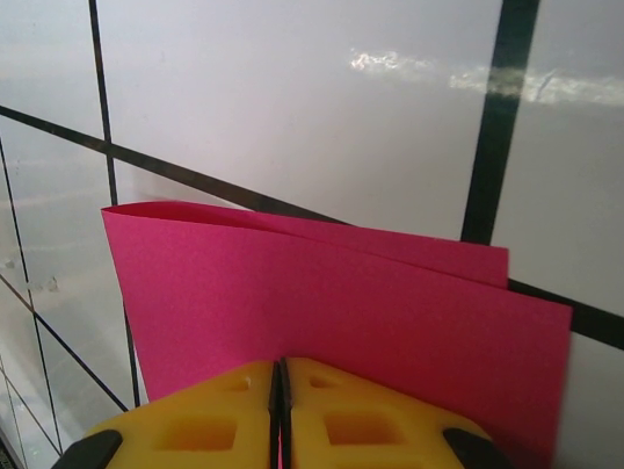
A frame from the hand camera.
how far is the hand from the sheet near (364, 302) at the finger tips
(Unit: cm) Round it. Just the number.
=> 3
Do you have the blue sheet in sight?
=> nope
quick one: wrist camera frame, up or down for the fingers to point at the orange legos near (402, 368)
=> orange legos not found
